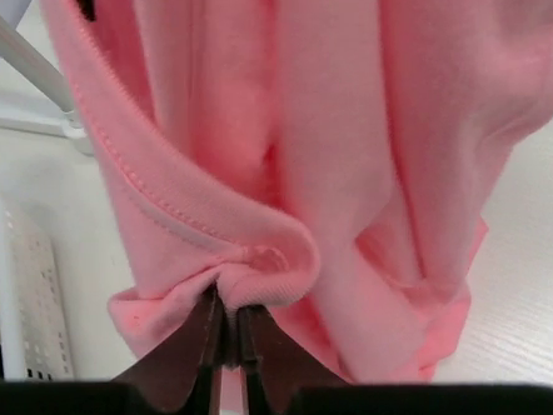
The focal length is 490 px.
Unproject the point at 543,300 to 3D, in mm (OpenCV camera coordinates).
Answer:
(161, 57, 302)

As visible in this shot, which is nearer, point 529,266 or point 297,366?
point 297,366

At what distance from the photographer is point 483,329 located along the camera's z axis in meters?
0.31

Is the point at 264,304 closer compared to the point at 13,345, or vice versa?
the point at 264,304

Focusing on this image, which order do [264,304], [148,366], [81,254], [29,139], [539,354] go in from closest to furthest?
[148,366] → [264,304] → [539,354] → [81,254] → [29,139]

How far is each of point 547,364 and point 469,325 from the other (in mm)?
46

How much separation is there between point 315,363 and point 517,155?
0.982 feet

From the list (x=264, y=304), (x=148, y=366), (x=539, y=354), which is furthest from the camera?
(x=539, y=354)

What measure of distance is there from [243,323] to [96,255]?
0.35 metres

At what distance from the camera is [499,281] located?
12.34 inches

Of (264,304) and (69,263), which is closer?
(264,304)

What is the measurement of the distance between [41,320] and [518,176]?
36.2 cm

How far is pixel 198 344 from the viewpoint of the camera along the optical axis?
95 mm

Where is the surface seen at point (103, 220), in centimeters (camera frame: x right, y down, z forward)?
(-16.0, 1.2, 44.1)

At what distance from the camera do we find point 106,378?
38.3 centimetres

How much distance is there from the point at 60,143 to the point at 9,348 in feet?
0.85

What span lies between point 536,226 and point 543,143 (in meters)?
0.06

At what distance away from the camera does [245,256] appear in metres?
0.13

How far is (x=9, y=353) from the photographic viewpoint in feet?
0.97

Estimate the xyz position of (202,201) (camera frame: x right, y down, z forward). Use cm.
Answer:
(-2.0, -0.1, 12.7)

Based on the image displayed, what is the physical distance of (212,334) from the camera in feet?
0.34

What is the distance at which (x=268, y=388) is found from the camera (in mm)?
71

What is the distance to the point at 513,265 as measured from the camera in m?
0.31
